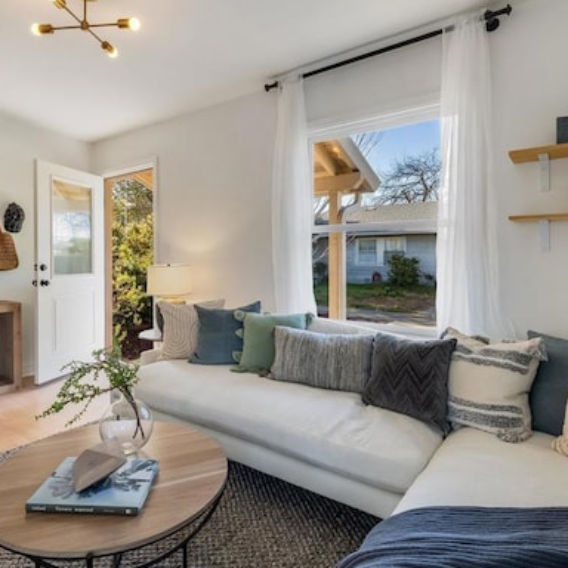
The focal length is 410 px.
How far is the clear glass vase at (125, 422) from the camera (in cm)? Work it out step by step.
Edges: (139, 399), (115, 448)
Real span ≈ 19.8 cm
Apparent span = sqrt((139 - 115)^2 + (448 - 399)^2) = 55 px
Depth = focal length * real span / apparent span = 410 * 19.8 / 55 = 147.6 cm
